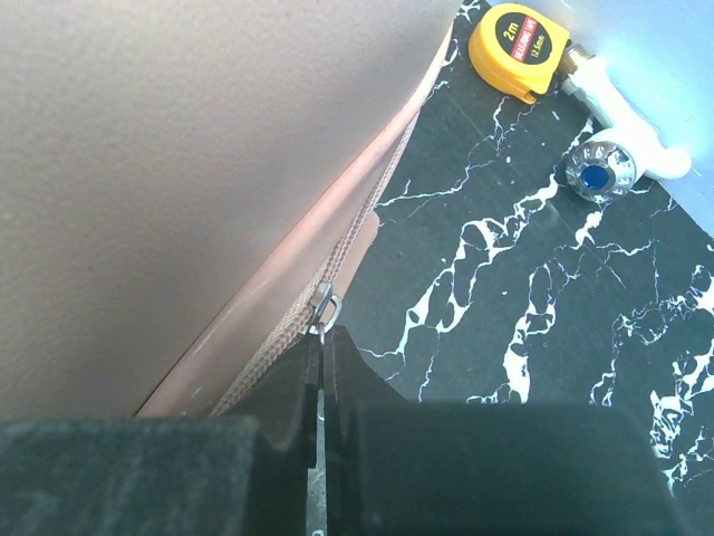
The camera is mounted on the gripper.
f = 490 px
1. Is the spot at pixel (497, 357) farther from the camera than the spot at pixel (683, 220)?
no
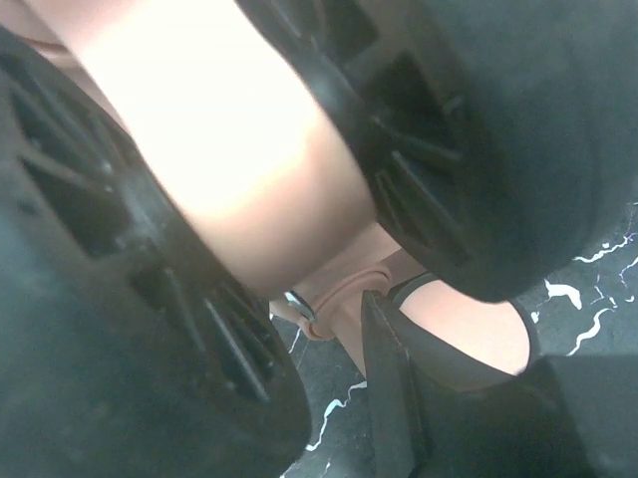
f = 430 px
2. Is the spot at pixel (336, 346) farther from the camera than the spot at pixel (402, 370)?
yes
